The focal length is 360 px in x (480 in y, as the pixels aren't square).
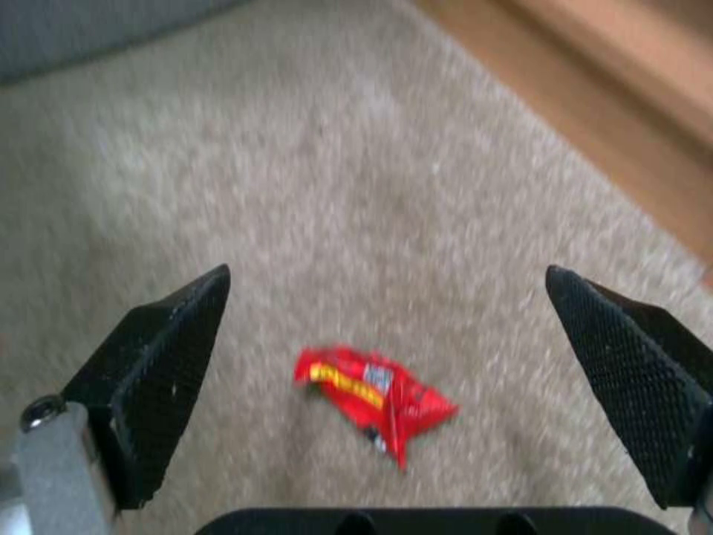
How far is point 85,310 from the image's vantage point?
7.98 inches

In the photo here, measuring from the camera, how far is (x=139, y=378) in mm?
73

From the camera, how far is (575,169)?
0.988 ft

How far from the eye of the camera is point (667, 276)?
0.257m

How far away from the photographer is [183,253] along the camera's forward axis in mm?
226

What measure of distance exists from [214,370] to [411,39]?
30.2cm

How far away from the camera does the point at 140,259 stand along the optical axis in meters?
0.221

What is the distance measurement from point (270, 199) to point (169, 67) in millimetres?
142

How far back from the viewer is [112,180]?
0.808ft

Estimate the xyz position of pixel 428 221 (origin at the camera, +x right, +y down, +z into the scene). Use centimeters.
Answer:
(5.0, -2.4, 25.8)

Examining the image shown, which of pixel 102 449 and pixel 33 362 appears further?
pixel 33 362

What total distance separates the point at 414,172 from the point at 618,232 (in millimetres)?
156

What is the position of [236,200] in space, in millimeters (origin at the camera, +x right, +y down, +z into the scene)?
(-82, -34, 249)

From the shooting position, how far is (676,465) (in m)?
0.073

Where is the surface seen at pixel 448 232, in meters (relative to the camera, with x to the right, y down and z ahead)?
(0.064, -0.018, 0.254)

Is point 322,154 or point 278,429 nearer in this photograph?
point 278,429

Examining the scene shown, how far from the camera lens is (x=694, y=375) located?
7.1cm

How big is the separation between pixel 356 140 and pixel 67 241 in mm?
200

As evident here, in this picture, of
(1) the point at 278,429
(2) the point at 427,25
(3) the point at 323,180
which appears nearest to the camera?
(1) the point at 278,429

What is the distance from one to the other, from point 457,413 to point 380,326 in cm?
5.5

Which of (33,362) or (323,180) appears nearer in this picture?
(33,362)

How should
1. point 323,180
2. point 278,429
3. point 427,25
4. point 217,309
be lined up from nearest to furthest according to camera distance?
point 217,309 < point 278,429 < point 323,180 < point 427,25
